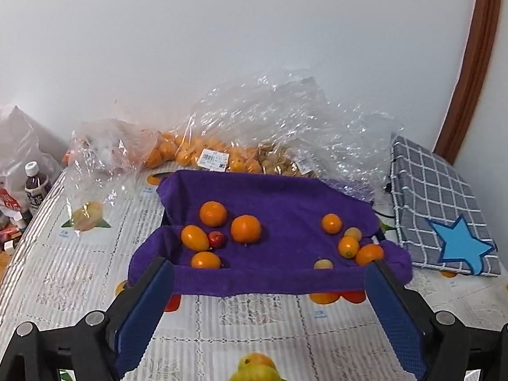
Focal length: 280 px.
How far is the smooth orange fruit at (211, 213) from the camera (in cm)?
42.0
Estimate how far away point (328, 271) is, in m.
0.327
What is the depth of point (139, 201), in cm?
43.0
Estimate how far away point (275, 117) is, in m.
0.556
